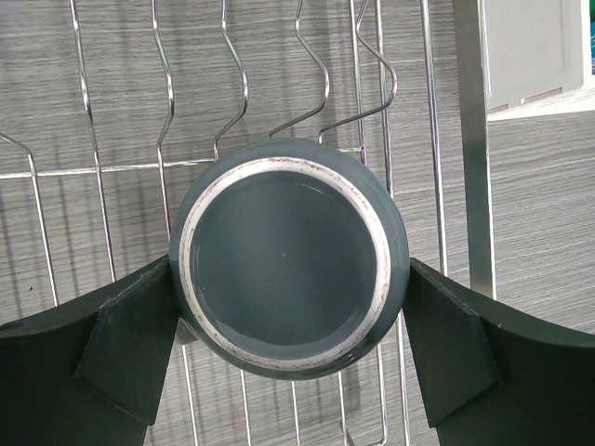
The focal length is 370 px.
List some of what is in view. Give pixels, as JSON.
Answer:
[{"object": "silver wire dish rack", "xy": [93, 168]}]

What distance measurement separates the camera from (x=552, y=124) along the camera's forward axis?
28.4 centimetres

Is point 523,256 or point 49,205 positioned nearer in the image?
point 49,205

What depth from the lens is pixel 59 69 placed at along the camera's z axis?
20.2 centimetres

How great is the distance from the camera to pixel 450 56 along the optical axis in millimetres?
259

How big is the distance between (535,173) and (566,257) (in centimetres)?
7.7

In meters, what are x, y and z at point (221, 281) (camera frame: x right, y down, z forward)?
(-0.026, 0.019, 0.121)

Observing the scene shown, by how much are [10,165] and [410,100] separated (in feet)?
0.818

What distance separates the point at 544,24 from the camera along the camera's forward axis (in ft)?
0.647

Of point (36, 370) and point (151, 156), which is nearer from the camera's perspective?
point (36, 370)

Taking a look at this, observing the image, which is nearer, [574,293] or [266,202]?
[266,202]

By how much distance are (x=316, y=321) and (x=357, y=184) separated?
47 millimetres

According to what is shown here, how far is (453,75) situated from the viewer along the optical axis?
261 mm

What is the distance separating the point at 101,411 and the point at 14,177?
17.5 centimetres

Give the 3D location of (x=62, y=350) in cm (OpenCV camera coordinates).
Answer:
(-4.5, 2.5, 6.9)

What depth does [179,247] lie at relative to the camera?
0.122m

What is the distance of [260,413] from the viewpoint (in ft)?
0.792

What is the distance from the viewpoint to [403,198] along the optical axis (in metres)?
0.257
